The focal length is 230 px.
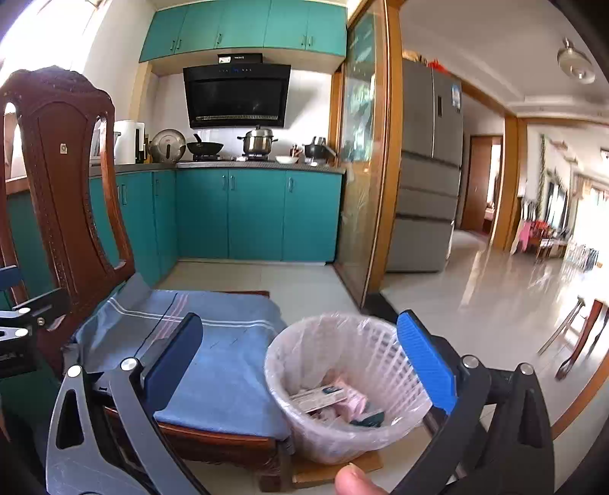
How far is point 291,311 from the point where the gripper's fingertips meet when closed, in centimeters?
119.8

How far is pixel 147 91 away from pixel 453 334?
3.078 meters

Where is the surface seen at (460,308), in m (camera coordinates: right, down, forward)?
(1.129, 0.436, 1.343)

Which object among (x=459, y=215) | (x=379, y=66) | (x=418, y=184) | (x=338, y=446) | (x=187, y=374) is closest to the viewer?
(x=338, y=446)

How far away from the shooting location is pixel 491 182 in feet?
11.842

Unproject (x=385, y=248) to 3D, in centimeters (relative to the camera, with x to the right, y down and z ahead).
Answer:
(53.9, 0.8, 143.9)

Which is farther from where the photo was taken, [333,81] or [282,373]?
[333,81]

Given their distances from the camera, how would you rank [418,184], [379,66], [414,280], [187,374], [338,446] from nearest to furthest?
[338,446] → [187,374] → [379,66] → [418,184] → [414,280]

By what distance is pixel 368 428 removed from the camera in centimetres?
21.8

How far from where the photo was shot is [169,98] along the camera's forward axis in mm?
1705

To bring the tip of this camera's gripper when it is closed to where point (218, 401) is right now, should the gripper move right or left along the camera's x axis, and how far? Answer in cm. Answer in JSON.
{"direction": "left", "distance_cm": 12.5}

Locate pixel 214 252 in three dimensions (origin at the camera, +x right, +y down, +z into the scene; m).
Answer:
(-0.682, 0.042, 1.737)

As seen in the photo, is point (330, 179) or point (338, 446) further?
point (330, 179)

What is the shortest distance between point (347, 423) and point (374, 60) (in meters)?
1.708

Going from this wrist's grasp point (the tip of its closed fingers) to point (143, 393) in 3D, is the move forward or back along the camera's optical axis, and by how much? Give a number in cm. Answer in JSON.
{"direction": "back", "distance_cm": 7.4}

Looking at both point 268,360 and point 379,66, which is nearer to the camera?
point 268,360

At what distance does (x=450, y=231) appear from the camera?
1761mm

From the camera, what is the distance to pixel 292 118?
77.27 inches

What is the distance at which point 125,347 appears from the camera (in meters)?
0.335

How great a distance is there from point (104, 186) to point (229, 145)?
5.470ft

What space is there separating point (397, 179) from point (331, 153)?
0.775m

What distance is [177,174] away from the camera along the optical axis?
149.8 centimetres

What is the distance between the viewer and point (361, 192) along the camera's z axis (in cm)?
138.9

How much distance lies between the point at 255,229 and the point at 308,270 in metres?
0.507

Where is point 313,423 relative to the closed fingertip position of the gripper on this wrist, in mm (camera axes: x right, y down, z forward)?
(12, 167, 86)

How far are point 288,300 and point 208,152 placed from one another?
4.237 ft

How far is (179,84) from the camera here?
1.675m
